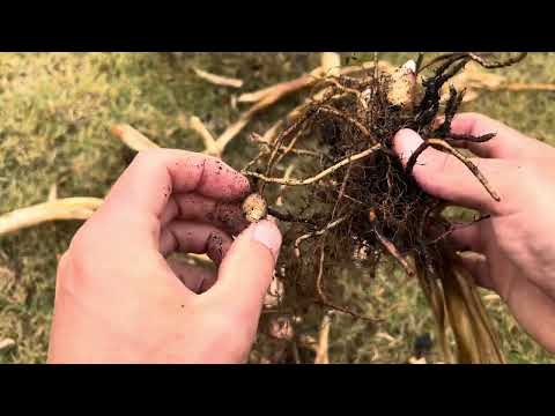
Is the camera closer to the tangled root than to the surface at x=152, y=311? no
Estimate depth: the surface at x=378, y=318. It's about 26.4 inches away.
I'd like the distance from the camera to the surface at x=160, y=356. The surface at x=160, y=356 sits about 17.0 inches away.
Distance of the surface at x=378, y=318 relative to the tangled root near x=375, y=191? ~7.2 inches
Estimate the distance between the camera and the surface at x=183, y=207. I'd say 21.1 inches.
How far off is the surface at x=183, y=207 from the surface at x=160, y=356? 5.0 inches
